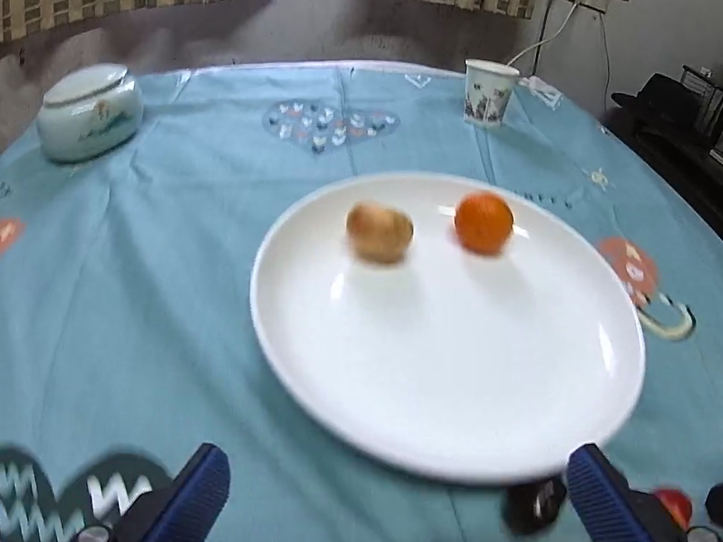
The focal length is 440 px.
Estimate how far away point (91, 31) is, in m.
0.731
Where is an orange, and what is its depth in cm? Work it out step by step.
Location: (484, 223)
Edges: (483, 190), (483, 256)
Size in the image = 256 − 190 = 66 px
Actual size ≈ 5.0 cm
Depth = focal length × actual size / size in the image = 440 × 5.0 / 66 = 33.3 cm
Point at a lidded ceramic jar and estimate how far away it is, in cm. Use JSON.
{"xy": [91, 113], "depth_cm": 34.2}
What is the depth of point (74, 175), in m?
0.353
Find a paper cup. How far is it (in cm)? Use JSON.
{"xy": [490, 92], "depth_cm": 49.7}
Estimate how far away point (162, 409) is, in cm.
21.5
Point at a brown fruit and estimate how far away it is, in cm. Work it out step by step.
Location: (379, 233)
Edges: (346, 226), (410, 244)
Size in the image = √((410 − 346)² + (244 − 226)²) = 66 px
Actual size ≈ 4.5 cm
Depth = focal length × actual size / size in the image = 440 × 4.5 / 66 = 30.0 cm
